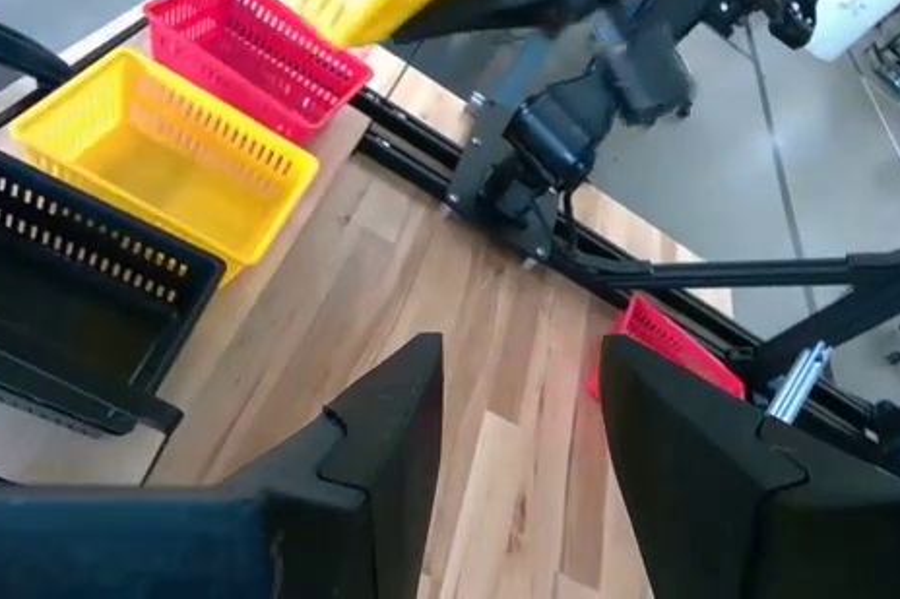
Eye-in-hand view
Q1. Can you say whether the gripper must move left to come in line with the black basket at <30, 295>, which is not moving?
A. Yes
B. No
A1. A.

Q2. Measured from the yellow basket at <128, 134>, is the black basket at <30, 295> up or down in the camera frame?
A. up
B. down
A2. B.

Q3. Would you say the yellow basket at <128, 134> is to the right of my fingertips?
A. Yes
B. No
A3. B.

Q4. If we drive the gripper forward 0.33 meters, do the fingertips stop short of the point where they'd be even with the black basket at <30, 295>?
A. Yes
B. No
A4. B.

